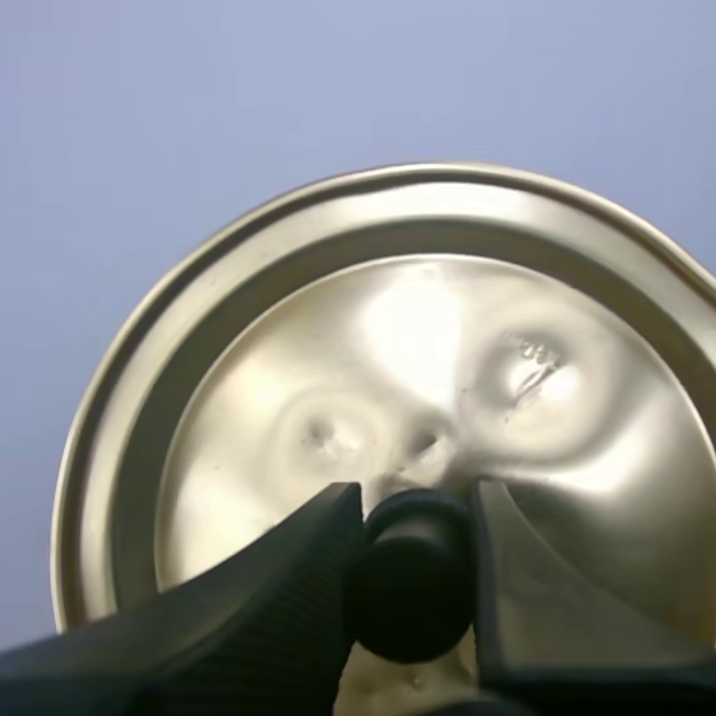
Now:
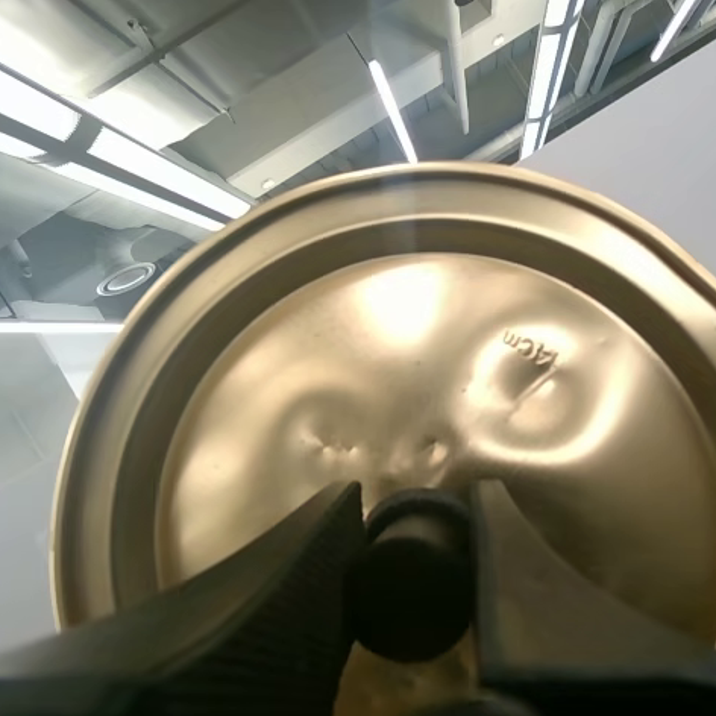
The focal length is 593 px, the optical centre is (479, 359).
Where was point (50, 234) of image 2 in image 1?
out of view
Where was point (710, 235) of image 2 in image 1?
out of view
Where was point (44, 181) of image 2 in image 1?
out of view
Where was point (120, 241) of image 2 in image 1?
out of view
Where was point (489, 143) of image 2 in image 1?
out of view
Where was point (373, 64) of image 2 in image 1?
out of view
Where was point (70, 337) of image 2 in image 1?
out of view
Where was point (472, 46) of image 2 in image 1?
out of view
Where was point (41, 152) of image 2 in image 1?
out of view
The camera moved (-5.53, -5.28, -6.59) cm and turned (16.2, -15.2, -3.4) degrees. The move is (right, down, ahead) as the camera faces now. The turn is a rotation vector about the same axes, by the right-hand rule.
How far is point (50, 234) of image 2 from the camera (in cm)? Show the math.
In image 1: out of view, so can't triangulate
Estimated depth ≈ 302.9 cm
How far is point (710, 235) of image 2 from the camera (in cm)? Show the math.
In image 1: out of view, so can't triangulate
Estimated depth ≈ 43.3 cm
